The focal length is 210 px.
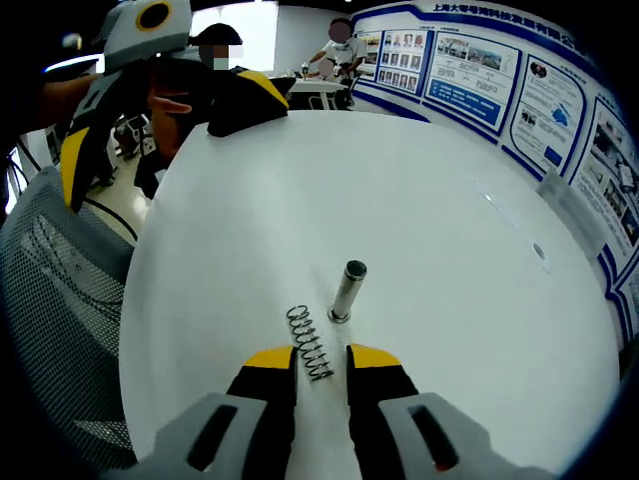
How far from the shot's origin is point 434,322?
5.85 inches

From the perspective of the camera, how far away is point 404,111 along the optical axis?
241.8 cm

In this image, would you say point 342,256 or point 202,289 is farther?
point 342,256

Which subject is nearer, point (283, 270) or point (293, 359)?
point (293, 359)

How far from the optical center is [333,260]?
0.184 meters

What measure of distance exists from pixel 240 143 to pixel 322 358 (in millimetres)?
394

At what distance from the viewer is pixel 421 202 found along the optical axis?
0.865ft

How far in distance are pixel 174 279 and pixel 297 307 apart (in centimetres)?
11.4

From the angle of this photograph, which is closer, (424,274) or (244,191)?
(424,274)

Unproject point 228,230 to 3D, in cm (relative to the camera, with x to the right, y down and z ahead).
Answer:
(-9.5, -1.7, 19.7)

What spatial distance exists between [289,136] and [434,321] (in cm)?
40.7

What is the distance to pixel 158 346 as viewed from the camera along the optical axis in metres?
0.111

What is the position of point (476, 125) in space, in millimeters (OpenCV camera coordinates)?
(1607, -1276, 1485)

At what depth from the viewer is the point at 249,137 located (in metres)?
0.379

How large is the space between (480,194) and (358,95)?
409.2cm

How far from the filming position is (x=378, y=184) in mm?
280

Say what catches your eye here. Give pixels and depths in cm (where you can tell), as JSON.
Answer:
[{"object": "pin", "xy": [348, 290], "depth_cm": 11.4}, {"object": "spring", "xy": [311, 343], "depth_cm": 13.1}, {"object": "grey mesh chair", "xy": [60, 301]}]

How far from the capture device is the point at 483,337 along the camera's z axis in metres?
0.138
